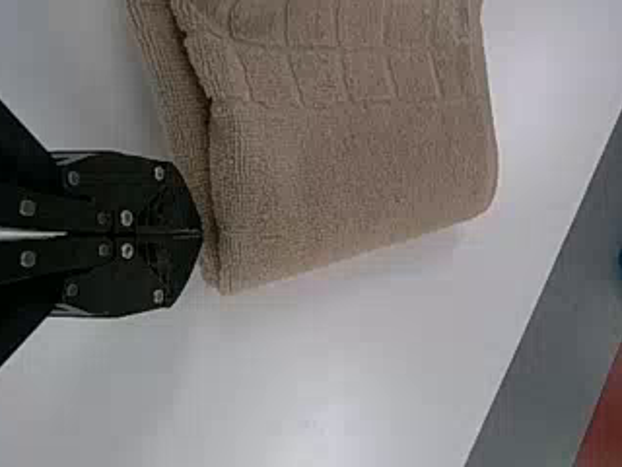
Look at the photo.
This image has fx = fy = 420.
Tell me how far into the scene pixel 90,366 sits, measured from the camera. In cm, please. 22.3 cm
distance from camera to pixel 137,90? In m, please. 0.216 m
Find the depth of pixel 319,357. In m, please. 0.275 m
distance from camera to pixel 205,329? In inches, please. 9.5 in
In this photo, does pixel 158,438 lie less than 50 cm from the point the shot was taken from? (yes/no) yes
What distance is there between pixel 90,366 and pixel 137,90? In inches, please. 5.6 in
